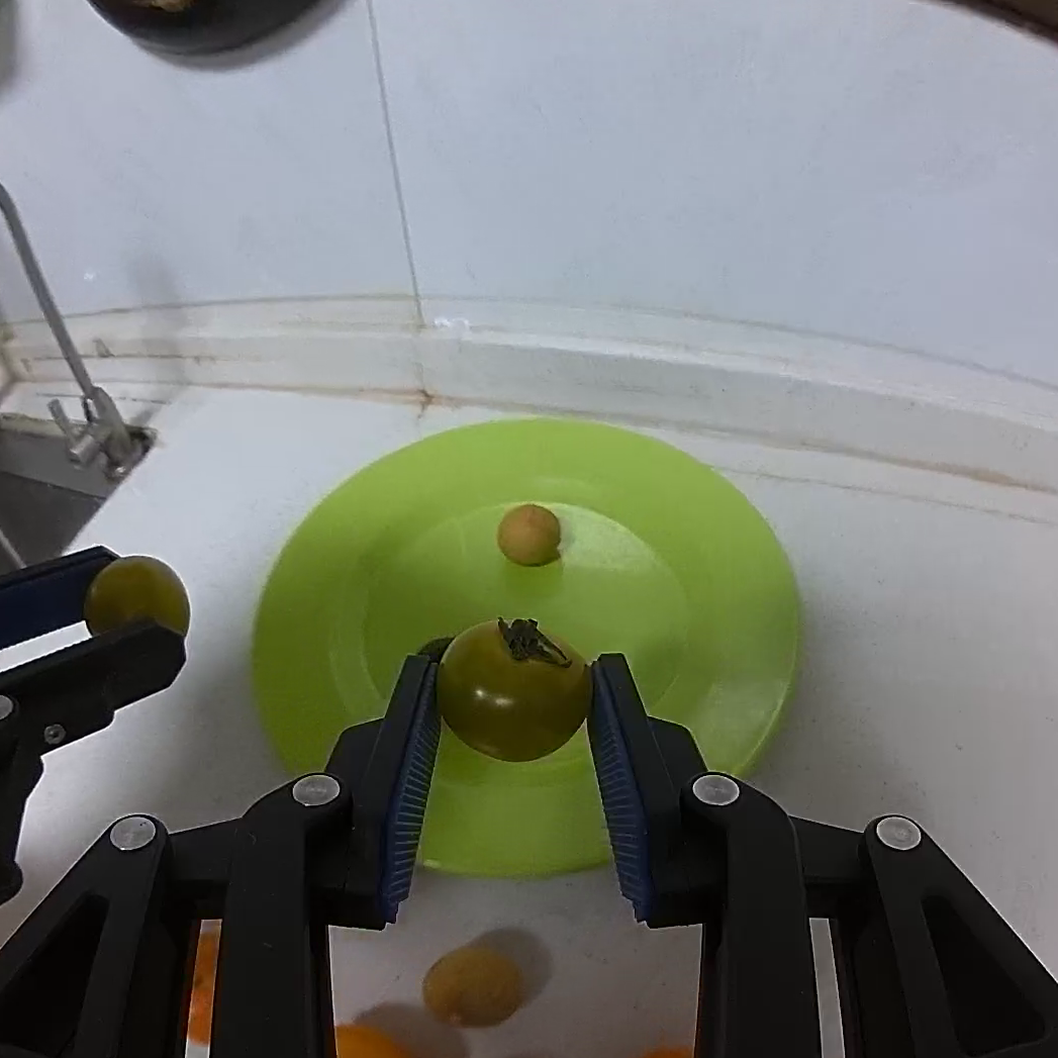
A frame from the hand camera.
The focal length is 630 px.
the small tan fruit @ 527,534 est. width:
2.8 cm
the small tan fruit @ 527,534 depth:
26.0 cm
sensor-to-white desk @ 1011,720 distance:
19.0 cm
